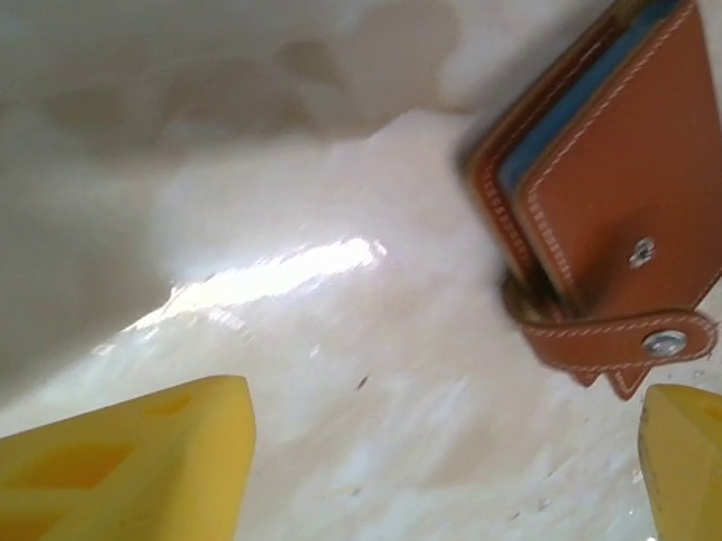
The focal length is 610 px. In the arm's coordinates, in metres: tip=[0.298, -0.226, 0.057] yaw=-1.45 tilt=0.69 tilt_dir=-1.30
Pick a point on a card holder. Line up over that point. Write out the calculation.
Card holder: pixel (623, 200)
Going straight down, the gripper lands at: (316, 298)
Gap right in the image ≈ 0.075 m
Gap up in the image ≈ 0.010 m
Image right, in the arm's axes = (cos(yaw), sin(yaw)) = (cos(-1.45), sin(-1.45)) = (0.121, -0.993)
Image up, in the arm's axes = (-sin(yaw), cos(yaw)) = (0.993, 0.121)
Move = gap right × image right + gap up × image up = 0.075 × (0.121, -0.993) + 0.010 × (0.993, 0.121) = (0.019, -0.073) m
New position = tip + move = (0.298, -0.226) + (0.019, -0.073) = (0.317, -0.299) m
Length of the move = √(0.019² + (-0.073)²) = 0.075 m
Lined up to begin with (within 0.02 m)? 0.075 ≥ 0.02, so no
